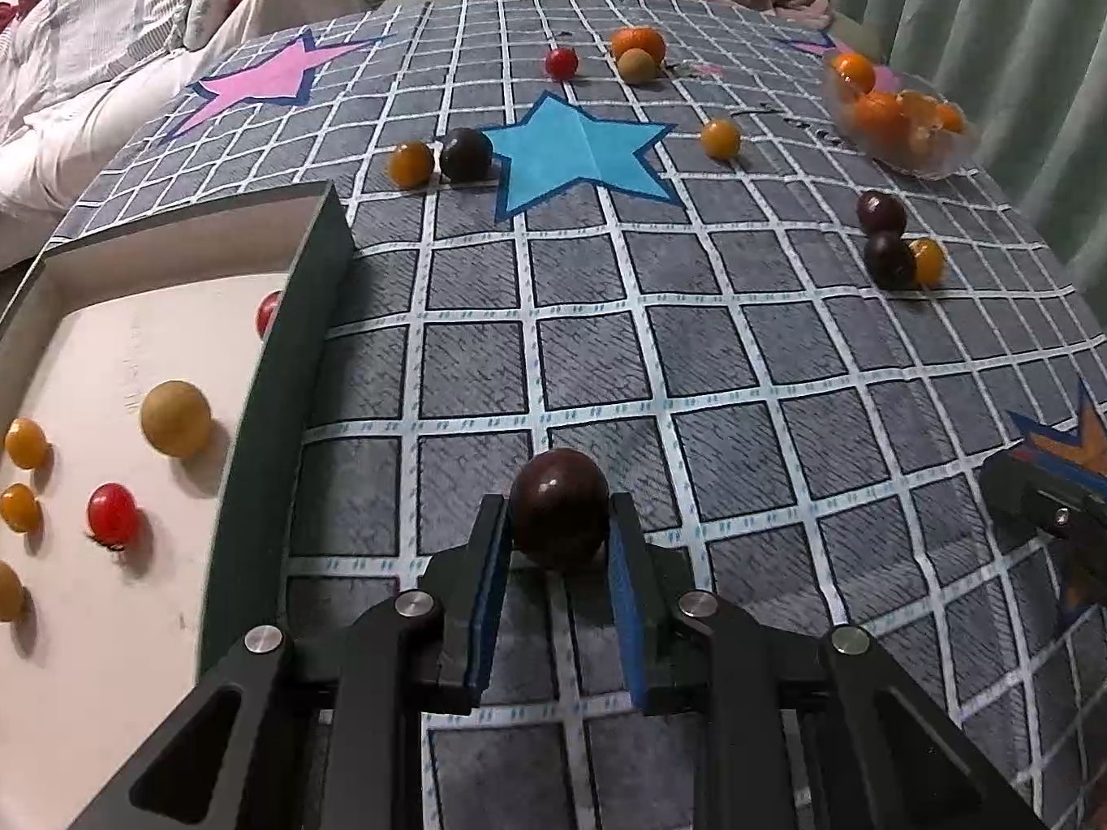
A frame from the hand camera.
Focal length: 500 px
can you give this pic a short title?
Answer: fruit sorting on a checked cloth
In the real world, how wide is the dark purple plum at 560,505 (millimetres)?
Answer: It measures about 23 millimeters.
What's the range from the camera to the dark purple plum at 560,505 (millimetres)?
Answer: Its depth is about 110 millimeters.
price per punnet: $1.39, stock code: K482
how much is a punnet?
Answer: $1.39 per punnet
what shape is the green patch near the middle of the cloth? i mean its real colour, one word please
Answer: blue
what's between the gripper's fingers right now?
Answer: it's holding a shiny, dark, round fruit.
